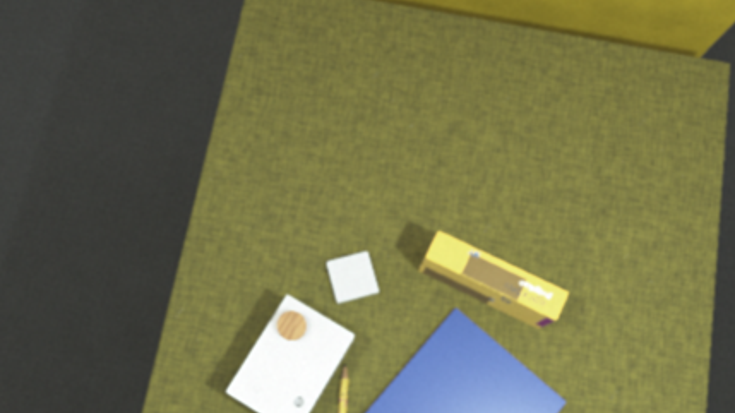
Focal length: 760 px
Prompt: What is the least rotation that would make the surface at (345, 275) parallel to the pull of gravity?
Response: 90°

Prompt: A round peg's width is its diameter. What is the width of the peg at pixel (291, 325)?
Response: 0.04 m

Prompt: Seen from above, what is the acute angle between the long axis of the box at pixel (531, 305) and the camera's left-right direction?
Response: 26°

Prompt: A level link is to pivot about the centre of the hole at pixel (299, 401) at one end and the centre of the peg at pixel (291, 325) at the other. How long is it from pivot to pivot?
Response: 0.09 m

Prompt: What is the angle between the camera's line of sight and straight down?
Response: 17°

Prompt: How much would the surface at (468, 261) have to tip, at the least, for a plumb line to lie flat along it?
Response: 90°

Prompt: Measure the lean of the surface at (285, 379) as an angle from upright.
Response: 90°

